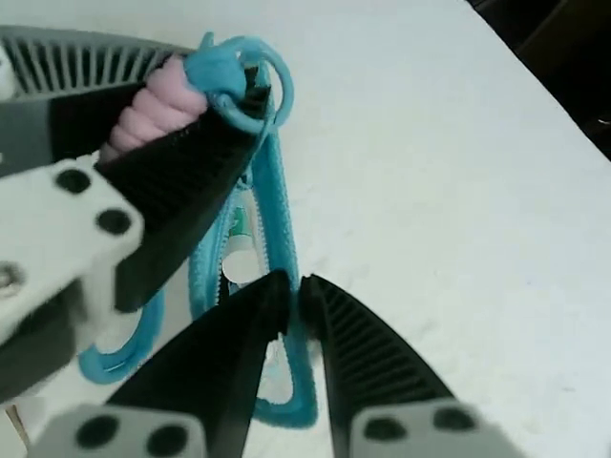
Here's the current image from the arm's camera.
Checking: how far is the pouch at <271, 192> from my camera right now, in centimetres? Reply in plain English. 15.7 centimetres, roughly.
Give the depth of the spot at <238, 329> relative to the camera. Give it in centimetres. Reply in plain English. The spot at <238, 329> sits about 11.1 centimetres away.
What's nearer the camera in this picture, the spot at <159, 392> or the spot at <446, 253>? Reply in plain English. The closer one is the spot at <159, 392>.
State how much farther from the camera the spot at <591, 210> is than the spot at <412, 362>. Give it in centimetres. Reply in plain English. About 23.9 centimetres.
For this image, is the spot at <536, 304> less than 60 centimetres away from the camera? Yes
